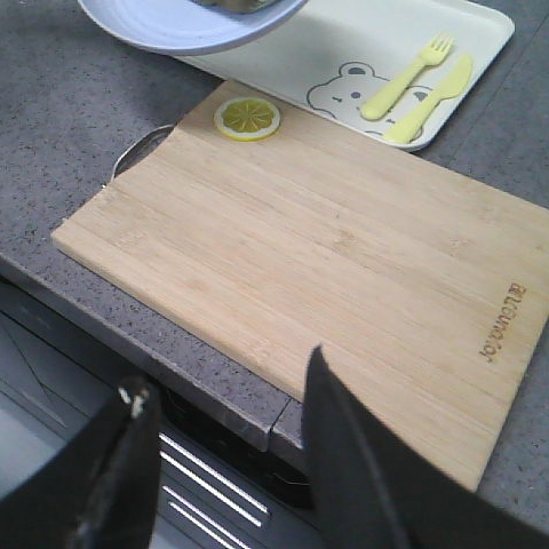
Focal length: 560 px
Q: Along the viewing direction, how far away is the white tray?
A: 0.587 metres.
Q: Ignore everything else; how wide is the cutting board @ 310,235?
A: 0.327 metres.
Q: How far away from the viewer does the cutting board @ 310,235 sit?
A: 0.424 metres.
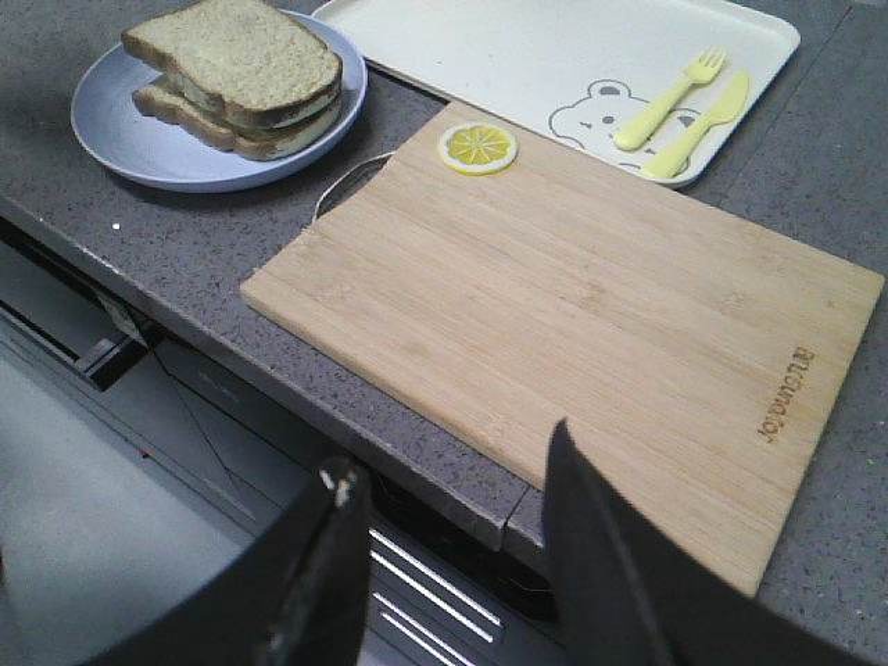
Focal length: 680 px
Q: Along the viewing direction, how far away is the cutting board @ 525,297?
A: 0.422 metres.
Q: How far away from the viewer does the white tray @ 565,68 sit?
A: 0.591 metres.
